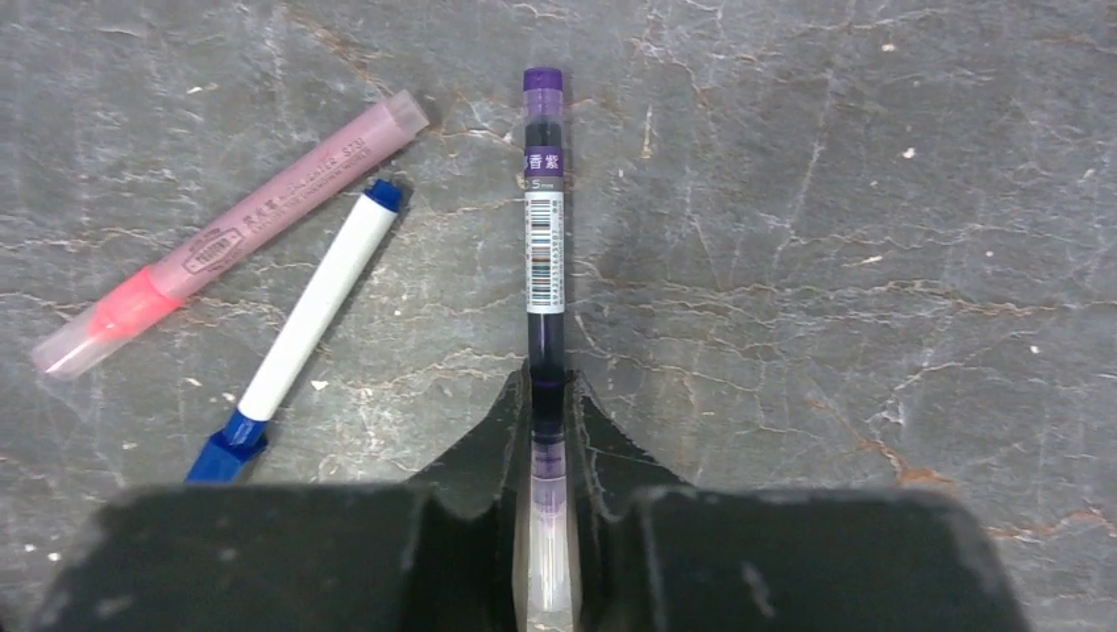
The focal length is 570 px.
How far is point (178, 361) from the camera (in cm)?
15.7
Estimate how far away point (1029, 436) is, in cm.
15.4
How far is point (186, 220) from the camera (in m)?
0.15
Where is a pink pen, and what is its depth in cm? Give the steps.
Position in the image: (370, 138)
Edge pixels: (44, 370), (417, 104)
Span in the image = sqrt((417 - 44)^2 + (370 - 104)^2) = 458 px
Actual span: about 11.7 cm
Depth = focal length * actual span / span in the image = 570 * 11.7 / 458 = 14.6 cm
